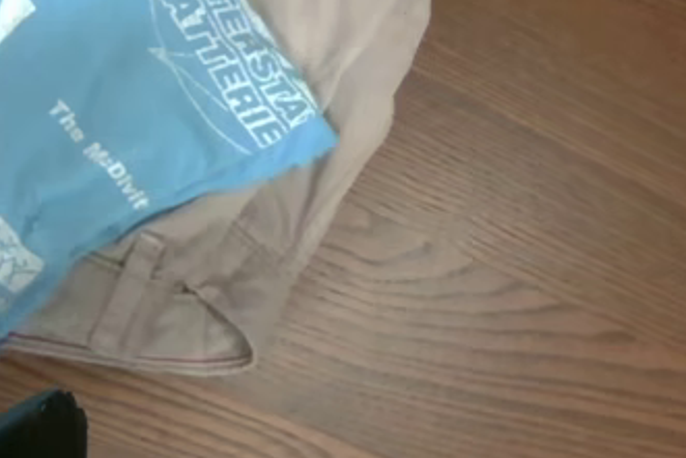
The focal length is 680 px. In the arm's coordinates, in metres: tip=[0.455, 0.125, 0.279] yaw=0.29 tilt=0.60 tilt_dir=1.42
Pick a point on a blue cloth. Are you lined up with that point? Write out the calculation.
Blue cloth: at (21, 81)
Going straight down, the gripper lands at: (267, 301)
Gap right in the picture ~ -0.100 m
Gap up in the picture ~ 0.089 m
Picture right, in the arm's axes = (cos(yaw), sin(yaw)) = (cos(0.29), sin(0.29)) = (0.958, 0.286)
Picture up, in the arm's axes = (-sin(yaw), cos(yaw)) = (-0.286, 0.958)
Move = gap right * picture right + gap up * picture up = -0.100 * (0.958, 0.286) + 0.089 * (-0.286, 0.958) = (-0.121, 0.057) m
Goal = tip + move = (0.455, 0.125) + (-0.121, 0.057) = (0.334, 0.182) m
Length of the move = sqrt((-0.121)**2 + 0.057**2) = 0.134 m
Lined up (within 0.02 m)? 0.134 >= 0.02, so no
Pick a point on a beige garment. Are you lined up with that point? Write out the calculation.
Beige garment: at (168, 303)
Going straight down, the gripper lands at: (267, 301)
Gap right in the picture ~ -0.044 m
Gap up in the picture ~ 0.000 m
Picture right, in the arm's axes = (cos(yaw), sin(yaw)) = (cos(0.29), sin(0.29)) = (0.958, 0.286)
Picture up, in the arm's axes = (-sin(yaw), cos(yaw)) = (-0.286, 0.958)
Move = gap right * picture right + gap up * picture up = -0.044 * (0.958, 0.286) + 0.000 * (-0.286, 0.958) = (-0.042, -0.013) m
Goal = tip + move = (0.455, 0.125) + (-0.042, -0.013) = (0.413, 0.112) m
Length of the move = sqrt((-0.042)**2 + (-0.013)**2) = 0.044 m
Lined up (within 0.02 m)? 0.044 >= 0.02, so no
